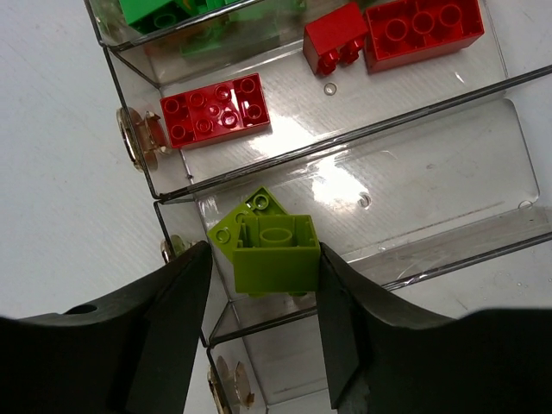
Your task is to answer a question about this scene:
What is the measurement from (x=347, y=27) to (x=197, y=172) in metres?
0.129

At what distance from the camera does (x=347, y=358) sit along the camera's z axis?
0.082 m

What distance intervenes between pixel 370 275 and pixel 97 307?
0.153m

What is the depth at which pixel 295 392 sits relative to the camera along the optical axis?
0.238 meters

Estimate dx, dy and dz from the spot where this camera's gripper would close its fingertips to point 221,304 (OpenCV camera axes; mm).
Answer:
(-29, 42, 65)

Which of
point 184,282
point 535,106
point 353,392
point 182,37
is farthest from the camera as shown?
point 535,106

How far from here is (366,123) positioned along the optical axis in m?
0.225

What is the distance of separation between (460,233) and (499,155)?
59 mm

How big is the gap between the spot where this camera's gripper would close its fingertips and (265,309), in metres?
0.084

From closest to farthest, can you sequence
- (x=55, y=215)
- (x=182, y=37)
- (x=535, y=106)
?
(x=182, y=37), (x=535, y=106), (x=55, y=215)

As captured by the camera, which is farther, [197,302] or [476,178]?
[476,178]

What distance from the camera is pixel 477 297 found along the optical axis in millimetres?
229

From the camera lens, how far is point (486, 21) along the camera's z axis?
218 mm

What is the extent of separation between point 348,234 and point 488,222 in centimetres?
9.3

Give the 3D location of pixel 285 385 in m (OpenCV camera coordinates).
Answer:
(0.007, 0.123, 0.238)

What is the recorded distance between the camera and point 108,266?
239 mm

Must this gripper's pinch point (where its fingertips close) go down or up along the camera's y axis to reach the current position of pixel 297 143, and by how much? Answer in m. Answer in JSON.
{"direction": "up", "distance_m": 0.063}

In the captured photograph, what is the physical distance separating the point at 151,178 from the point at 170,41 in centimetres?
7.5

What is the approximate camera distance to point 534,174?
0.222 m

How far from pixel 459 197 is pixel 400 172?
0.043 metres

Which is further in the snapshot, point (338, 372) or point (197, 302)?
point (197, 302)

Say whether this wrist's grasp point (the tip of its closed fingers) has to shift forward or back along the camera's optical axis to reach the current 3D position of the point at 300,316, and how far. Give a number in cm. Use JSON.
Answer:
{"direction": "forward", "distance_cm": 2.5}

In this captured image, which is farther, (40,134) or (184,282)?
(40,134)

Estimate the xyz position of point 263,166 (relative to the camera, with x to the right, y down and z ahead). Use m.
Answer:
(-0.006, -0.023, 0.171)

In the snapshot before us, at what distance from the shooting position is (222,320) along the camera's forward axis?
0.200 m

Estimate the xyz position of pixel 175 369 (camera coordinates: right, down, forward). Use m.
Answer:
(-0.030, 0.047, 0.100)

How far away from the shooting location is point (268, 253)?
4.82 inches
